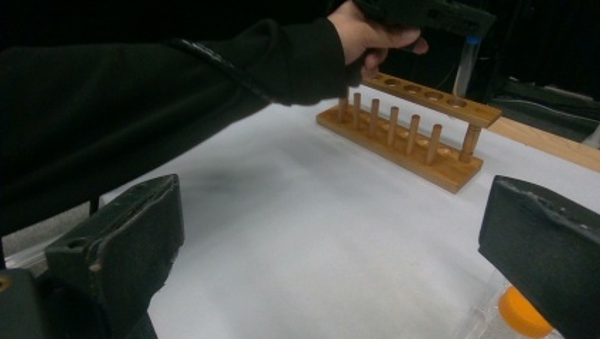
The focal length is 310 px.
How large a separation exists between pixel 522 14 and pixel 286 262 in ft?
5.129

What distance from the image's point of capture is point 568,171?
15.18 inches

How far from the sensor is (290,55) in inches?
11.19

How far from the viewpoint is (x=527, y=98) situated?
1.798 metres

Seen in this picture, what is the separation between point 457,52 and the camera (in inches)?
55.83

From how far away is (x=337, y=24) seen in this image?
11.62 inches

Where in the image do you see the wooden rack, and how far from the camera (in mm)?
[411,141], 390 mm

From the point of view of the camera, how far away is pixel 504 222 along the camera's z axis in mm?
79

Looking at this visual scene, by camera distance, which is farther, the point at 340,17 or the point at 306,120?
the point at 306,120

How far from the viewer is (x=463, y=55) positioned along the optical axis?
33.3 cm

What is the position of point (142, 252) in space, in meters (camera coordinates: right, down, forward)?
(-0.035, 0.019, 0.068)

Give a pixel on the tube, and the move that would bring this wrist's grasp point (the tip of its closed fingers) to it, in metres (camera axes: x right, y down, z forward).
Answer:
[467,67], offset (0.176, -0.119, 0.224)

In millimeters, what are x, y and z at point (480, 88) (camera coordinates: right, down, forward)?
(956, -428, 1616)

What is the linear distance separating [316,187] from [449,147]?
189 millimetres

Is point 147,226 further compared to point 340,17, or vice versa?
point 340,17

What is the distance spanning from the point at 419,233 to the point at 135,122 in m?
0.290

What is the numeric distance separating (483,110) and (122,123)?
1.203 feet

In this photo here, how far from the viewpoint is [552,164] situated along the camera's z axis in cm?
39.8

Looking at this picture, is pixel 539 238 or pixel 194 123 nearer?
pixel 539 238
